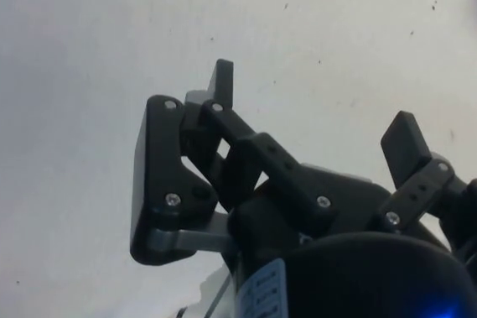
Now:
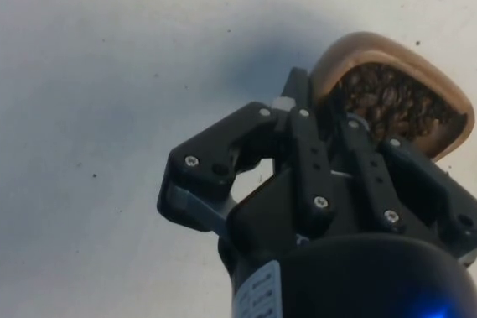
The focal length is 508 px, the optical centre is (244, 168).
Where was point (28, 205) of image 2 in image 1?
[99, 21]
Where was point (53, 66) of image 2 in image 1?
out of view
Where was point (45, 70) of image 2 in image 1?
out of view
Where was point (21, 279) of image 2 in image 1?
[87, 92]
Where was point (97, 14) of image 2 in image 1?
out of view
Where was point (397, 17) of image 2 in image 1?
out of view
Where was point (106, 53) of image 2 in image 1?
out of view
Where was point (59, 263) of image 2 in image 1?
[120, 78]
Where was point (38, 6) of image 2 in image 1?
out of view
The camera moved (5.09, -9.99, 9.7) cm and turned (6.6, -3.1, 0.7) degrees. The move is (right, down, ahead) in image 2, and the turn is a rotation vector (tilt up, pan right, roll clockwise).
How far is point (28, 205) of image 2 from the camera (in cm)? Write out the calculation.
Same point in image 1: (99, 21)
Lens distortion: small
Without the rotation = (99, 21) rotated by (-6.6, 3.1, -0.7) degrees = (130, 86)
Disparity in y = 86 - 205 = -119 px
Pixels from centre = 86 - 168 = -82 px
Depth = (focal length × move down - pixels from centre × move ahead) / disparity = (508 × (-9.99) - (-82) × 9.7) / (-119) = (-5074.92 - (-795.4)) / (-119) = -4279.52 / (-119) = 36.0 cm
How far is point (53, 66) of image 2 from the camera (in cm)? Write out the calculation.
Same point in image 1: out of view, so can't triangulate
Depth ≈ 31.0 cm
